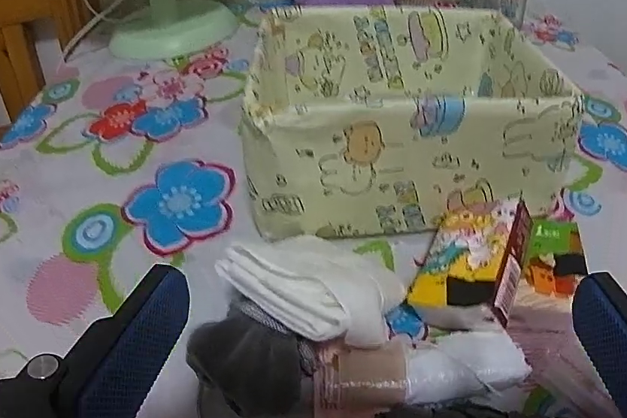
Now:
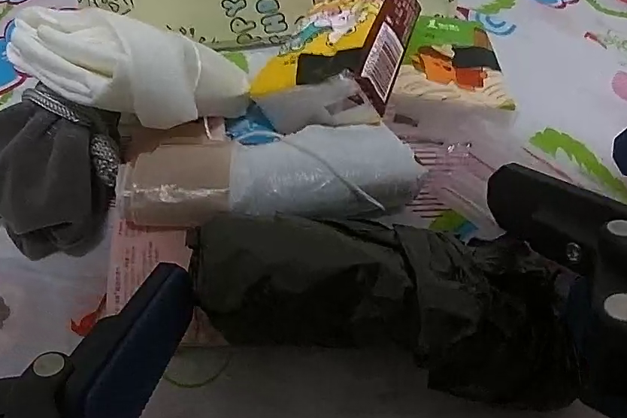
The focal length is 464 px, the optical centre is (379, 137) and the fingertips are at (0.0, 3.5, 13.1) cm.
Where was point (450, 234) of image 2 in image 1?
[539, 416]
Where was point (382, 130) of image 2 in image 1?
[503, 337]
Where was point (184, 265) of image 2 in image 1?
out of view
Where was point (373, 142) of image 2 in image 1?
[498, 350]
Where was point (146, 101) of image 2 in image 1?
[355, 337]
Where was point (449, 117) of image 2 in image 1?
[548, 316]
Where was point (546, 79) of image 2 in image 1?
[620, 260]
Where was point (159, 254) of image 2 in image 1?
out of view
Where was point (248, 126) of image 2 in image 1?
[400, 315]
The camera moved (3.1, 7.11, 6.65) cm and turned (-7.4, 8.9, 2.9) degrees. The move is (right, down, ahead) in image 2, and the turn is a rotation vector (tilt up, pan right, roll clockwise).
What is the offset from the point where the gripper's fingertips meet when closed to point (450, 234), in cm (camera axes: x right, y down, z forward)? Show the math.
Match in image 1: (539, 416)
Lens distortion: too large to triangulate
Estimated depth: about 11.1 cm
Right of the camera = (x - centre x) * depth / focal length = (450 - 379) * 11.1 / 464 = 1.7 cm
Down from the camera = (y - centre y) * depth / focal length = (234 - 137) * 11.1 / 464 = 2.3 cm
From the fingertips = (right, down, depth) - fingertips = (1.7, 2.3, 11.1) - (0.0, 3.5, 13.1) = (1.7, -1.2, -2.0) cm
Between the fingers? maybe
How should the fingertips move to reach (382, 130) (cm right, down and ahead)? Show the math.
Match in image 1: (503, 337)
Lens distortion: too large to triangulate
Estimated depth: about 15.9 cm
Right of the camera = (x - centre x) * depth / focal length = (382 - 379) * 15.9 / 464 = 0.1 cm
Down from the camera = (y - centre y) * depth / focal length = (130 - 137) * 15.9 / 464 = -0.2 cm
From the fingertips = (right, down, depth) - fingertips = (0.1, -0.2, 15.9) - (0.0, 3.5, 13.1) = (0.1, -3.7, 2.8) cm
Between the fingers? no
